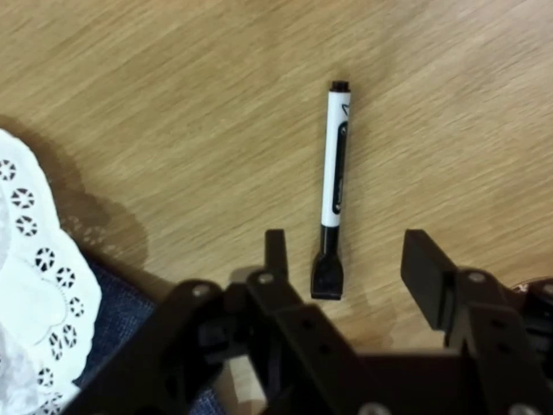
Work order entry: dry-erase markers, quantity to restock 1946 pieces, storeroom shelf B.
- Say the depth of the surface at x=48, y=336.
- 9.4 inches
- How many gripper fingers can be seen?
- Two gripper fingers can be seen.
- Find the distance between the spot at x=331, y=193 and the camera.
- 8.7 inches
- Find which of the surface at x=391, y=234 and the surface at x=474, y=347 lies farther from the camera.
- The surface at x=391, y=234
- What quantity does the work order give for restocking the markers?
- 1946 pieces
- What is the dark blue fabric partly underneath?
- The dark blue fabric is partly under a white item with a scalloped, patterned edge.
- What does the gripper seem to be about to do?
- It seems to be moving in to pick up the black and white marker.
